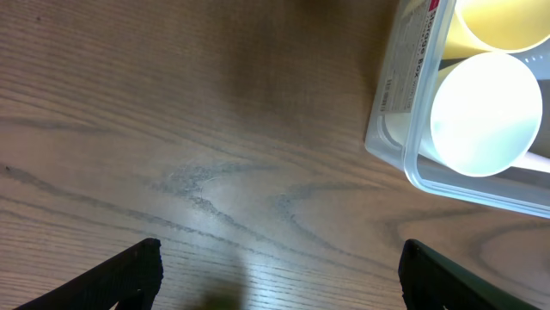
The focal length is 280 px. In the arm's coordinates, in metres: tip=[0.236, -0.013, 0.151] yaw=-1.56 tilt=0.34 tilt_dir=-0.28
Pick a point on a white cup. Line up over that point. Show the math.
White cup: pixel (479, 130)
Going straight down, the gripper lands at: (258, 172)
Offset right in the image ≈ 0.143 m
Offset up in the image ≈ 0.042 m
Image right, in the arm's axes = (cos(yaw), sin(yaw)) = (cos(-1.56), sin(-1.56)) = (0.011, -1.000)
Image up, in the arm's axes = (-sin(yaw), cos(yaw)) = (1.000, 0.011)
Move = offset right · image right + offset up · image up = 0.143 · (0.011, -1.000) + 0.042 · (1.000, 0.011) = (0.044, -0.143) m
New position = tip + move = (0.236, -0.013) + (0.044, -0.143) = (0.280, -0.156) m
Distance to move = √(0.044² + (-0.143)²) = 0.150 m
Lined up before the move (within 0.02 m)? 0.150 ≥ 0.02, so no
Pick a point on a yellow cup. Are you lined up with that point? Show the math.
Yellow cup: pixel (503, 26)
Going straight down, the gripper lands at: (258, 172)
Offset right in the image ≈ 0.162 m
Offset up in the image ≈ 0.112 m
Image right, in the arm's axes = (cos(yaw), sin(yaw)) = (cos(-1.56), sin(-1.56)) = (0.011, -1.000)
Image up, in the arm's axes = (-sin(yaw), cos(yaw)) = (1.000, 0.011)
Move = offset right · image right + offset up · image up = 0.162 · (0.011, -1.000) + 0.112 · (1.000, 0.011) = (0.114, -0.161) m
New position = tip + move = (0.236, -0.013) + (0.114, -0.161) = (0.350, -0.174) m
Distance to move = √(0.114² + (-0.161)²) = 0.197 m
Lined up (within 0.02 m)? 0.197 ≥ 0.02, so no
